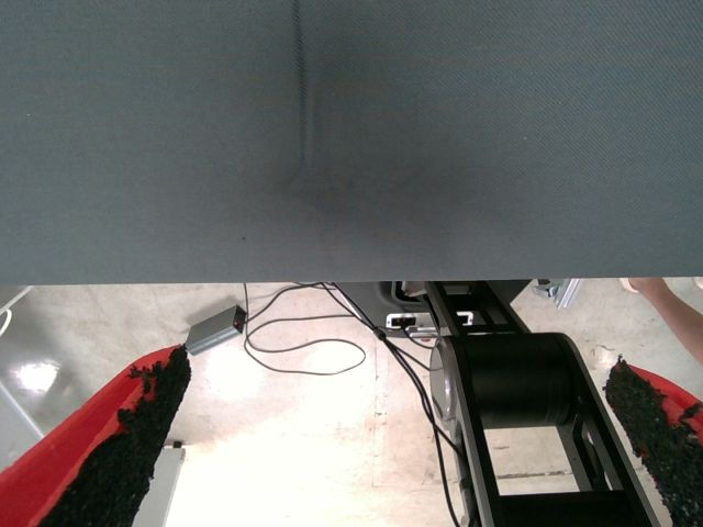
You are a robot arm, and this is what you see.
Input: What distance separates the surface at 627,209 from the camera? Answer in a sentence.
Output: The range from the camera to the surface at 627,209 is 8.7 inches.
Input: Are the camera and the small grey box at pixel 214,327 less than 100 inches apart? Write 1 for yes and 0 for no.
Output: 1
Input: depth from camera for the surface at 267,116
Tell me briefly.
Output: The depth of the surface at 267,116 is 7.2 inches.
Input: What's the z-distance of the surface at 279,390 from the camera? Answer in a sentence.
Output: The picture puts the surface at 279,390 at a depth of 70.3 inches.
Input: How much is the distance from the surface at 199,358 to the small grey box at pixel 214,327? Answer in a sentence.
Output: From the surface at 199,358 to the small grey box at pixel 214,327 it is 10.8 inches.
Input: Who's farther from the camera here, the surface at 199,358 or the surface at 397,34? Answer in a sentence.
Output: Depth comparison of the surface at 199,358 and the surface at 397,34: the farther is the surface at 199,358.
